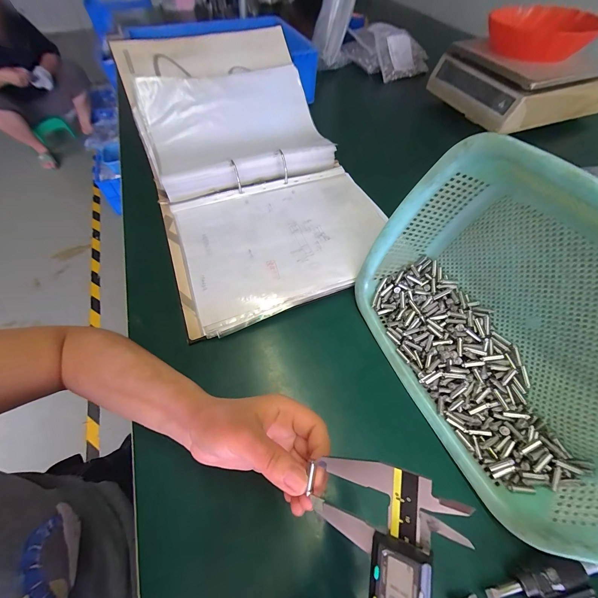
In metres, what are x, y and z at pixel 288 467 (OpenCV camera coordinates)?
(-0.007, 0.110, 0.177)

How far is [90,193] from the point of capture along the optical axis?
1324 mm

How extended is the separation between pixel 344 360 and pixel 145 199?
42.1cm

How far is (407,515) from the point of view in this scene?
0.14m

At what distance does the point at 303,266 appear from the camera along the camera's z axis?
37.0 centimetres

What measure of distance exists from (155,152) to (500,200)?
19.18 inches

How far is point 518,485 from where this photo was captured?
0.24 m

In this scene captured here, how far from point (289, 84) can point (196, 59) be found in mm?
174

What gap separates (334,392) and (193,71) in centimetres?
61.6

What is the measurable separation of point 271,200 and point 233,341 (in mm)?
238

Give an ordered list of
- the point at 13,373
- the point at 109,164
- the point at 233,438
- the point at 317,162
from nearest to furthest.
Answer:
the point at 233,438, the point at 13,373, the point at 317,162, the point at 109,164

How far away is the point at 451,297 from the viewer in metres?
0.31

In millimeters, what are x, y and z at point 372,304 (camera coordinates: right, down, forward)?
(94, 7, 344)

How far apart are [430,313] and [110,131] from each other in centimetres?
155.3

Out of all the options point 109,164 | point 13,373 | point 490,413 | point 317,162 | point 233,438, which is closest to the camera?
point 233,438

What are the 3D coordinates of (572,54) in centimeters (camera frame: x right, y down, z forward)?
(51.3, -45.8, 50.5)

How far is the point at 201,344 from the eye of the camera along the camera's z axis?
326 millimetres

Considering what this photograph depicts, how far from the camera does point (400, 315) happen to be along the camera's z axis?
330mm

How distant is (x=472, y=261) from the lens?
304mm

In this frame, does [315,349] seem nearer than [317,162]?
Yes

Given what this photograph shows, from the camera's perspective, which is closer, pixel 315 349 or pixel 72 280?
pixel 315 349

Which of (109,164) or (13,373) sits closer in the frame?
(13,373)

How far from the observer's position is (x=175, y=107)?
17.84 inches
